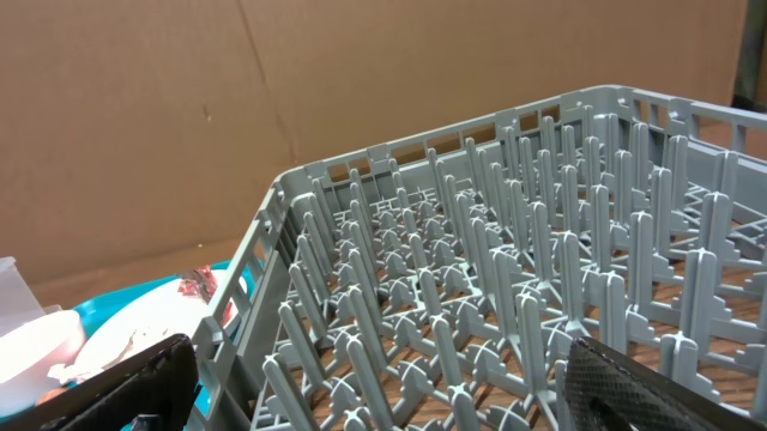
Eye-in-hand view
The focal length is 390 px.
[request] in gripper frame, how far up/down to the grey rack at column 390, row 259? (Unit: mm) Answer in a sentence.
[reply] The TCP, moving up or down in the end effector's frame to center on the grey rack at column 390, row 259, needs to go 147mm down.
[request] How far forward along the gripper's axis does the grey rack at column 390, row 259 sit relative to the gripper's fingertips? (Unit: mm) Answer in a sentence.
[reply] The axial distance from the jaws to the grey rack at column 390, row 259 is 289mm.
